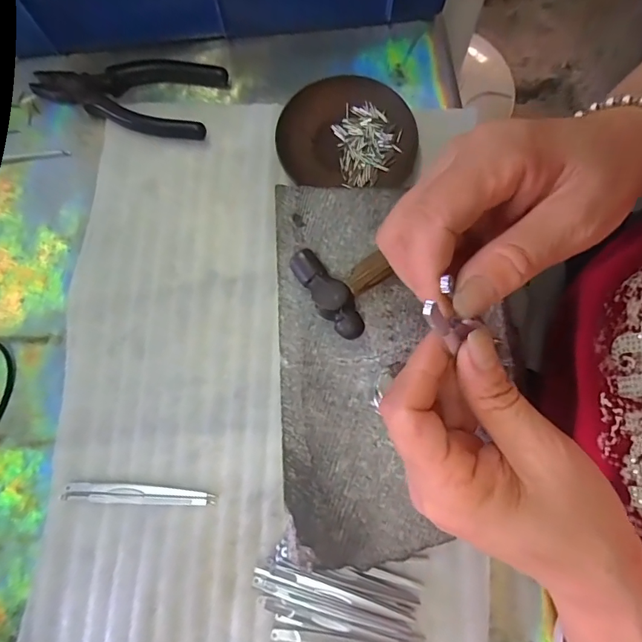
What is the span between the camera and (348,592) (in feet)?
0.952

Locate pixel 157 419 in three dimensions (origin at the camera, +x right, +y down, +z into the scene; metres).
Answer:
(-0.124, 0.075, 0.324)

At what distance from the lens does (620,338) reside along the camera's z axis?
0.231 metres

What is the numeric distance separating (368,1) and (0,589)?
0.548 m

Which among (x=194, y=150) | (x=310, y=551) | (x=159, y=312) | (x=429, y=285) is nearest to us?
(x=429, y=285)

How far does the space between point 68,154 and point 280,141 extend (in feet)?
0.618

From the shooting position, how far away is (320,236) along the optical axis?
29.6 cm

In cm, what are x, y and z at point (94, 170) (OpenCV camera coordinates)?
(-19.8, -13.1, 37.1)

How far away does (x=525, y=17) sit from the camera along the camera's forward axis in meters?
1.059

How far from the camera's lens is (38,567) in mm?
304

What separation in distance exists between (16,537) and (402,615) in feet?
0.918

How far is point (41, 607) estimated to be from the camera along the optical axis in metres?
0.298

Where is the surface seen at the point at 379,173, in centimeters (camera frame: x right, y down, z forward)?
(4.9, -12.5, 36.1)

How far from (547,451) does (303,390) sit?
0.147 metres

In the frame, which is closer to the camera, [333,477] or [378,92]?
[333,477]

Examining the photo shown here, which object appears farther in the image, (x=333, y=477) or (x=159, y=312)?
(x=159, y=312)

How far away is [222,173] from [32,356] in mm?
213

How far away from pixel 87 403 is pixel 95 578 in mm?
122

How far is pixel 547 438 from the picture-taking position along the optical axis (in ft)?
0.542

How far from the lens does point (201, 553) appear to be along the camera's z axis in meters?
0.301

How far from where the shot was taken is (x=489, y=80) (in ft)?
3.260

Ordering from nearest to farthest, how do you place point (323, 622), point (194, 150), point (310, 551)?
point (310, 551), point (323, 622), point (194, 150)

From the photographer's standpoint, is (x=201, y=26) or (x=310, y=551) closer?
(x=310, y=551)
